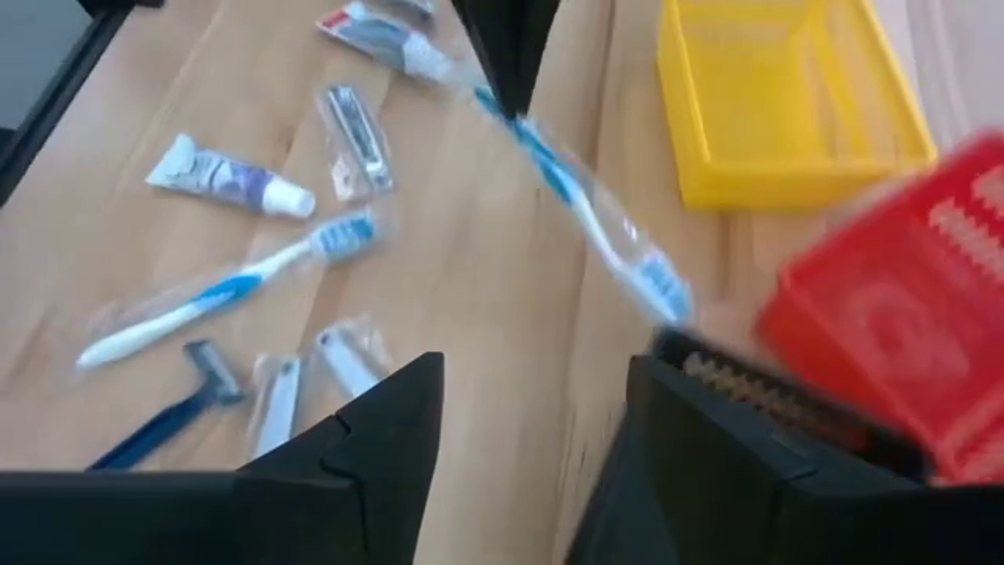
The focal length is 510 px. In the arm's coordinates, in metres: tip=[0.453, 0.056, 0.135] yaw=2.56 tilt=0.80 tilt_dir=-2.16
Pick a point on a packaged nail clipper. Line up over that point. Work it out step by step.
Packaged nail clipper: at (356, 140)
Where the gripper would land: (519, 454)
Offset right in the picture ≈ -0.094 m
Offset up in the picture ≈ 0.175 m
Picture right, in the arm's axes = (cos(yaw), sin(yaw)) = (cos(2.56), sin(2.56)) = (-0.836, 0.549)
Picture up, in the arm's axes = (-sin(yaw), cos(yaw)) = (-0.549, -0.836)
Move = offset right × picture right + offset up × picture up = -0.094 × (-0.836, 0.549) + 0.175 × (-0.549, -0.836) = (-0.017, -0.198) m
New position = tip + move = (0.453, 0.056) + (-0.017, -0.198) = (0.436, -0.142) m
Length of the move = √((-0.017)² + (-0.198)²) = 0.199 m
Lined up to begin with (within 0.02 m)? 0.199 ≥ 0.02, so no
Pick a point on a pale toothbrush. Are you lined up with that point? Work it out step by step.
Pale toothbrush: at (342, 236)
Where the gripper would land: (519, 454)
Offset right in the picture ≈ -0.092 m
Offset up in the picture ≈ 0.108 m
Picture right, in the arm's axes = (cos(yaw), sin(yaw)) = (cos(2.56), sin(2.56)) = (-0.836, 0.549)
Picture up, in the arm's axes = (-sin(yaw), cos(yaw)) = (-0.549, -0.836)
Move = offset right × picture right + offset up × picture up = -0.092 × (-0.836, 0.549) + 0.108 × (-0.549, -0.836) = (0.018, -0.141) m
New position = tip + move = (0.453, 0.056) + (0.018, -0.141) = (0.471, -0.085) m
Length of the move = √(0.018² + (-0.141)²) = 0.142 m
Lined up (within 0.02 m)? 0.142 ≥ 0.02, so no
